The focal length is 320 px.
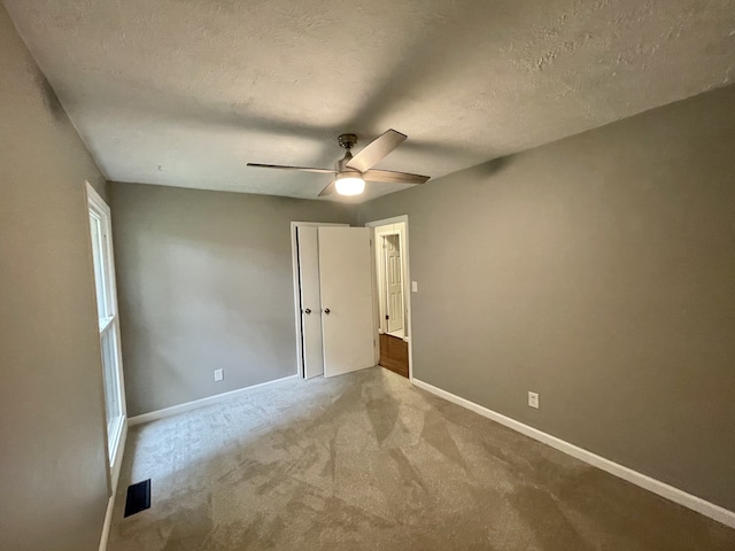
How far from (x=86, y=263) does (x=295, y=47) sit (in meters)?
1.62

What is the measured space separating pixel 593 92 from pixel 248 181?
2.67m

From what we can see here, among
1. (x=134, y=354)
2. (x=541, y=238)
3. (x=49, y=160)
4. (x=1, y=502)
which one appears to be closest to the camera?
(x=1, y=502)

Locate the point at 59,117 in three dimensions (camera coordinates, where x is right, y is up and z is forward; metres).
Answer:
(-1.44, 0.74, 1.48)

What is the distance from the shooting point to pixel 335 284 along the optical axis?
13.1 ft

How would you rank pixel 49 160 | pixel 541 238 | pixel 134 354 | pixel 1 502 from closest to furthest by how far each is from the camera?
pixel 1 502 < pixel 49 160 < pixel 541 238 < pixel 134 354

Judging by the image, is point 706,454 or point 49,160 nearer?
point 49,160

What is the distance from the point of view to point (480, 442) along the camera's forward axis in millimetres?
2473

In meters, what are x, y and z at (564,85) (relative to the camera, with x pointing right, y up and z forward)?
(0.95, 0.91, 1.52)

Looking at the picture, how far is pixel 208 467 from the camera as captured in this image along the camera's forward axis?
228cm

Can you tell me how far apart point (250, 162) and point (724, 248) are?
294 cm

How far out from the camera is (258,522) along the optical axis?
5.86 feet

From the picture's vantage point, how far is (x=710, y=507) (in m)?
1.71

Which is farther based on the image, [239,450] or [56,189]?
[239,450]

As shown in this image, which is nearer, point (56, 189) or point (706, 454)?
point (56, 189)

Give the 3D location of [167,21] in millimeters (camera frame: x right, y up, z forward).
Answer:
(-655, 831, 1031)

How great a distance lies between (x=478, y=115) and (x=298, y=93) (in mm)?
1010

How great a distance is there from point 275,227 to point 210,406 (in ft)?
6.64

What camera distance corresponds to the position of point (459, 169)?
2.88 meters

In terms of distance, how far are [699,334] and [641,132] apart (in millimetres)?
1182

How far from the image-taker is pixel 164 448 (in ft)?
8.34

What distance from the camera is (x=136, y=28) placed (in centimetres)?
105

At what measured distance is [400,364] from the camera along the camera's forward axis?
434 cm
